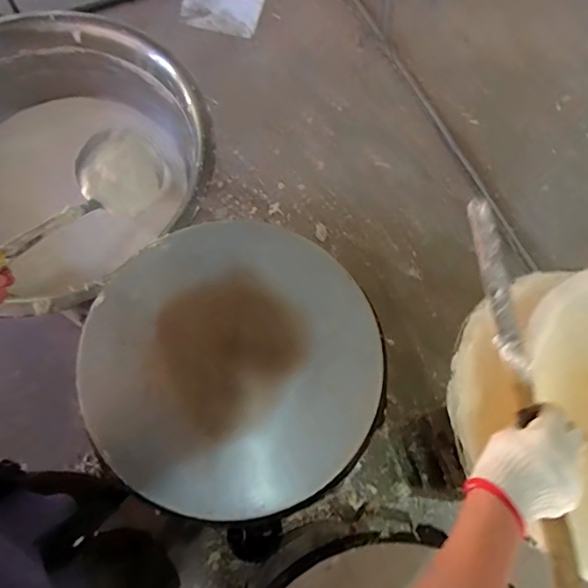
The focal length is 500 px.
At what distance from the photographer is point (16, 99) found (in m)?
1.008

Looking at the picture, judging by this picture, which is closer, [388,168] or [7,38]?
[7,38]

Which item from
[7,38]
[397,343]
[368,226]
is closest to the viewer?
[7,38]

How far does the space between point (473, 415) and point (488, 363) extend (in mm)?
79

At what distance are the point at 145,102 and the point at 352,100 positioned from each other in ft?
3.421

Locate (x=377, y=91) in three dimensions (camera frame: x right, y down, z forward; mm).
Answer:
(313, -758, 1877)

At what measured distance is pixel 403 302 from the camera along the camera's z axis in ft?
5.188

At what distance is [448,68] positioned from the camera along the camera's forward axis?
1911 millimetres

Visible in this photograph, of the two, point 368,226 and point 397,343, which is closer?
point 397,343

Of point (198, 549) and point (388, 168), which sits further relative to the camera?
point (388, 168)

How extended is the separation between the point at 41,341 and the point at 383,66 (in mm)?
1554

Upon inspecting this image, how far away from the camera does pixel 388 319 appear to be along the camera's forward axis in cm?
158.1

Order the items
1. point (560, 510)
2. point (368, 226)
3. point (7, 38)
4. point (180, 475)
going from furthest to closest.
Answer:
1. point (368, 226)
2. point (7, 38)
3. point (180, 475)
4. point (560, 510)

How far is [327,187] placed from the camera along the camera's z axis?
5.750 feet

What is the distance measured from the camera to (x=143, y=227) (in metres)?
0.990

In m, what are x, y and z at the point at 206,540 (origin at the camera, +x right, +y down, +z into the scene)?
(-0.232, 0.653, 1.308)

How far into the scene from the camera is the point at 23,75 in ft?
3.220

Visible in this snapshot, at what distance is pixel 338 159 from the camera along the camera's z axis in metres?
1.787

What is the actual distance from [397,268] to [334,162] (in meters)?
0.460

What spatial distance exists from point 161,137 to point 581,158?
5.229ft

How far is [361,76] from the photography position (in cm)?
190.1

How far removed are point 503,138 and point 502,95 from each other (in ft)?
0.606

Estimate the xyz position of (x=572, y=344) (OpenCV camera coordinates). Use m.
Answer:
(0.333, 0.061, 0.586)
